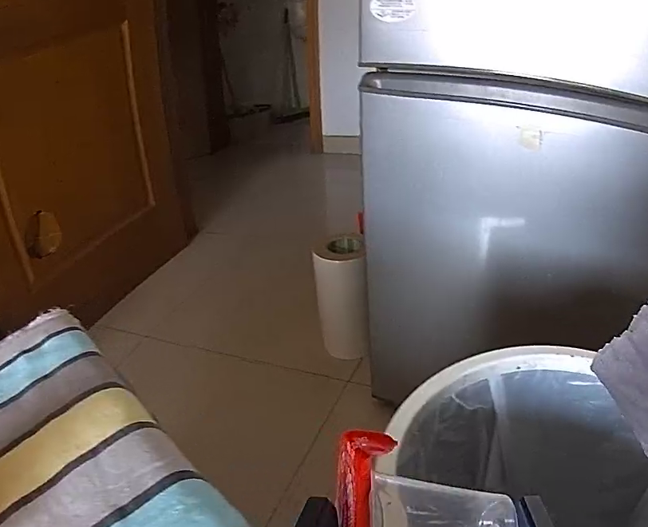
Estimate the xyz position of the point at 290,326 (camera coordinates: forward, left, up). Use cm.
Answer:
(120.5, 8.4, -15.4)

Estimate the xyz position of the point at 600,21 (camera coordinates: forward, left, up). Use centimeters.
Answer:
(45.7, -29.1, 30.3)

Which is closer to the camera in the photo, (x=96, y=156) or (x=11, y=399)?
(x=11, y=399)

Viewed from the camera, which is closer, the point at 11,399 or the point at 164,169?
the point at 11,399

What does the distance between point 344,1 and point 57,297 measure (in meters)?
1.86

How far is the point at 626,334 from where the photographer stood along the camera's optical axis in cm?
14.3

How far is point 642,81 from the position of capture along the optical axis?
0.46 m

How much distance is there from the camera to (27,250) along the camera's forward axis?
43.87 inches

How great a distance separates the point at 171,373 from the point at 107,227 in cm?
53.5

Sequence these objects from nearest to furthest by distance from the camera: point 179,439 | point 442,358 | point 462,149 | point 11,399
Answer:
1. point 11,399
2. point 462,149
3. point 442,358
4. point 179,439

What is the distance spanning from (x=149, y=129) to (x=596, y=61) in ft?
4.31

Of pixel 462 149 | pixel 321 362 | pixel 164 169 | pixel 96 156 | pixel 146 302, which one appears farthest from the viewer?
pixel 164 169

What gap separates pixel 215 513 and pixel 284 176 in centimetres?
220.4

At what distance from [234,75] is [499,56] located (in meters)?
2.90

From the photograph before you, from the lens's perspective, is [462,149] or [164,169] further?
[164,169]

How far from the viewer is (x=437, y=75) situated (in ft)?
1.97

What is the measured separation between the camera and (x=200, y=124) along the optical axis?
281.8cm

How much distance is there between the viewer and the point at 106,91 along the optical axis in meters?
1.27

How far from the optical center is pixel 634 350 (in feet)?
0.46

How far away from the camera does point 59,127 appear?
3.767 feet

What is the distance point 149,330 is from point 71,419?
1.06 metres

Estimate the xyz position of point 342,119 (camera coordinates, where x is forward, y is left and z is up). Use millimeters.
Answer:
(2522, -72, 764)

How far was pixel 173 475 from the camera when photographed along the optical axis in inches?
8.81
